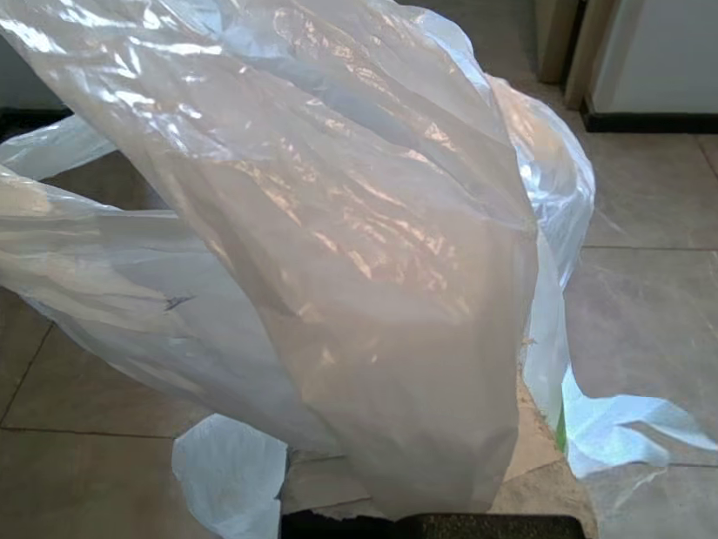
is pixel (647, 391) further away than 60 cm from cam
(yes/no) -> yes
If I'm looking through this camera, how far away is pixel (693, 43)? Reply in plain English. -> The depth is 111.6 cm.
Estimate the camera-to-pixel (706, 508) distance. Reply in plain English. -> The depth is 70.5 cm.
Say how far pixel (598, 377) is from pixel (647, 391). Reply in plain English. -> ~6.8 cm
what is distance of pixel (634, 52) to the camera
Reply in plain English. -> Approximately 113.5 cm.
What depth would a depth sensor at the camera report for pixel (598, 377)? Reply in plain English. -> Around 83.9 cm.
